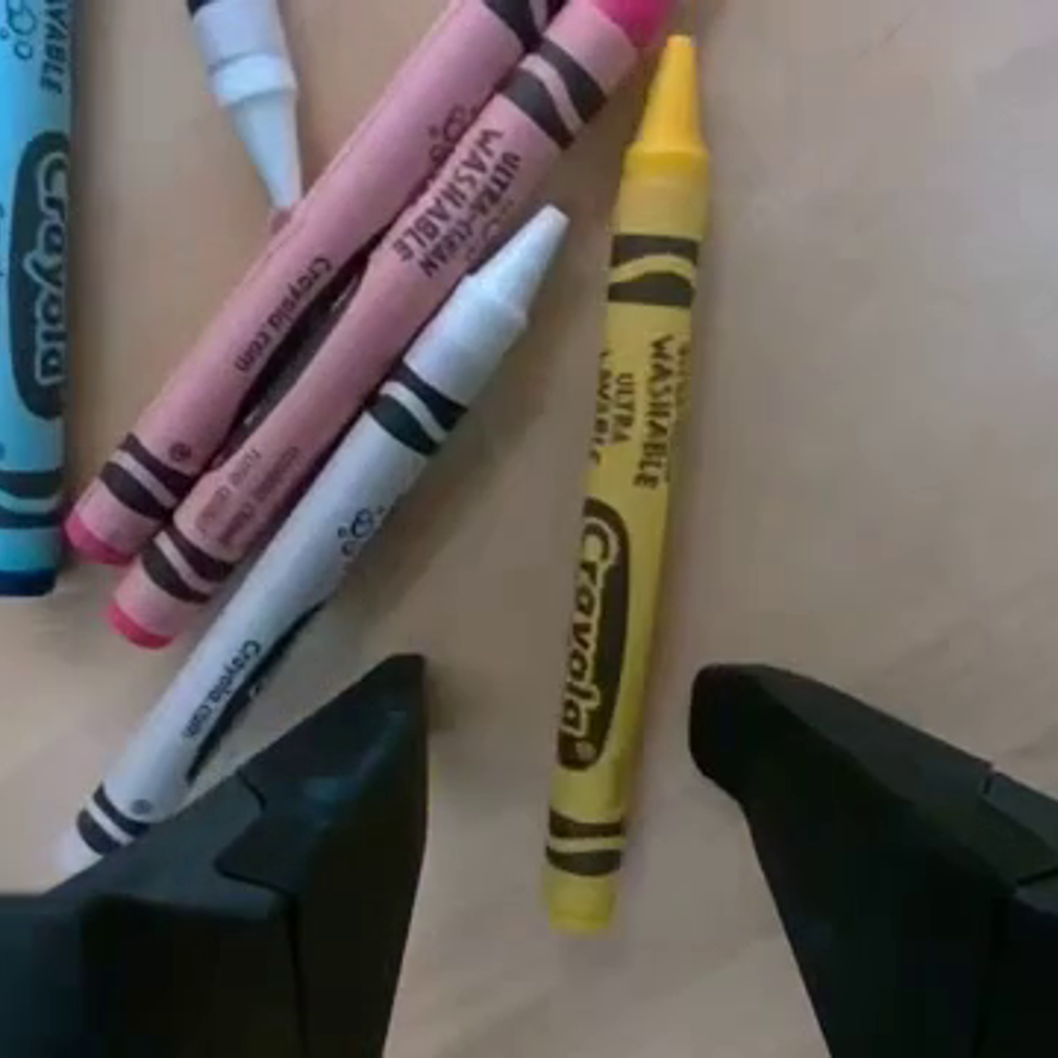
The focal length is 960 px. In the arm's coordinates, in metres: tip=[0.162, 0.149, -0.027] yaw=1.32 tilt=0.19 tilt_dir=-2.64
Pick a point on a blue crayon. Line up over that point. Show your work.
Blue crayon: at (22, 295)
Spot straight below the gripper: (596, 702)
Offset right in the picture ≈ -0.054 m
Offset up in the picture ≈ 0.046 m
Picture right, in the arm's axes = (cos(yaw), sin(yaw)) = (cos(1.32), sin(1.32)) = (0.248, 0.969)
Picture up, in the arm's axes = (-sin(yaw), cos(yaw)) = (-0.969, 0.248)
Move = offset right · picture right + offset up · picture up = -0.054 · (0.248, 0.969) + 0.046 · (-0.969, 0.248) = (-0.058, -0.041) m
Goal = tip + move = (0.162, 0.149) + (-0.058, -0.041) = (0.104, 0.108) m
Distance to move = √((-0.058)² + (-0.041)²) = 0.071 m
Already lined up (within 0.02 m)? 0.071 ≥ 0.02, so no
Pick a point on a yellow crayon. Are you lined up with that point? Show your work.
Yellow crayon: at (612, 504)
Spot straight below the gripper: (596, 702)
Offset right in the picture ≈ 0.002 m
Offset up in the picture ≈ 0.026 m
Picture right, in the arm's axes = (cos(yaw), sin(yaw)) = (cos(1.32), sin(1.32)) = (0.248, 0.969)
Picture up, in the arm's axes = (-sin(yaw), cos(yaw)) = (-0.969, 0.248)
Move = offset right · picture right + offset up · picture up = 0.002 · (0.248, 0.969) + 0.026 · (-0.969, 0.248) = (-0.025, 0.008) m
Goal = tip + move = (0.162, 0.149) + (-0.025, 0.008) = (0.137, 0.157) m
Distance to move = √((-0.025)² + 0.008²) = 0.026 m
Lined up (within 0.02 m)? 0.026 ≥ 0.02, so no
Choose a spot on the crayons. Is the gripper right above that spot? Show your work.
Crayons: at (442, 383)
Spot straight below the gripper: (596, 702)
Offset right in the picture ≈ -0.014 m
Offset up in the picture ≈ 0.038 m
Picture right, in the arm's axes = (cos(yaw), sin(yaw)) = (cos(1.32), sin(1.32)) = (0.248, 0.969)
Picture up, in the arm's axes = (-sin(yaw), cos(yaw)) = (-0.969, 0.248)
Move = offset right · picture right + offset up · picture up = -0.014 · (0.248, 0.969) + 0.038 · (-0.969, 0.248) = (-0.040, -0.004) m
Goal = tip + move = (0.162, 0.149) + (-0.040, -0.004) = (0.122, 0.145) m
Distance to move = √((-0.040)² + (-0.004)²) = 0.040 m
Lined up (within 0.02 m)? 0.040 ≥ 0.02, so no
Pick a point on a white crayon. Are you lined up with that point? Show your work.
White crayon: at (324, 559)
Spot straight below the gripper: (596, 702)
Offset right in the picture ≈ -0.026 m
Offset up in the picture ≈ 0.020 m
Picture right, in the arm's axes = (cos(yaw), sin(yaw)) = (cos(1.32), sin(1.32)) = (0.248, 0.969)
Picture up, in the arm's axes = (-sin(yaw), cos(yaw)) = (-0.969, 0.248)
Move = offset right · picture right + offset up · picture up = -0.026 · (0.248, 0.969) + 0.020 · (-0.969, 0.248) = (-0.026, -0.020) m
Goal = tip + move = (0.162, 0.149) + (-0.026, -0.020) = (0.136, 0.129) m
Distance to move = √((-0.026)² + (-0.020)²) = 0.033 m
Lined up (within 0.02 m)? 0.033 ≥ 0.02, so no
